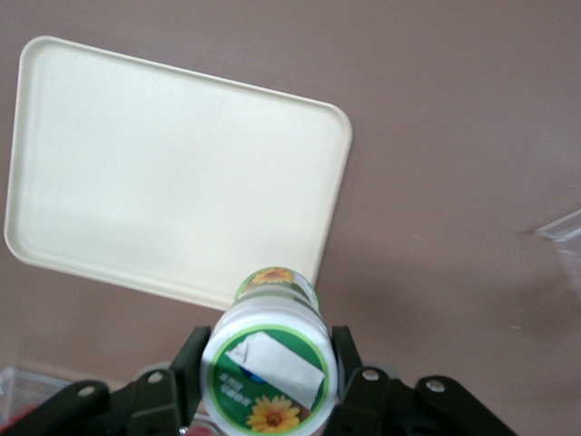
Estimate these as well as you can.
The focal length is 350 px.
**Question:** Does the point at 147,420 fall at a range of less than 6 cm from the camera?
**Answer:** No

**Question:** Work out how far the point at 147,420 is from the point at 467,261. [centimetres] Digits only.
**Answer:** 41.9

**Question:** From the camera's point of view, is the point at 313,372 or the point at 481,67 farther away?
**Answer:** point at 481,67

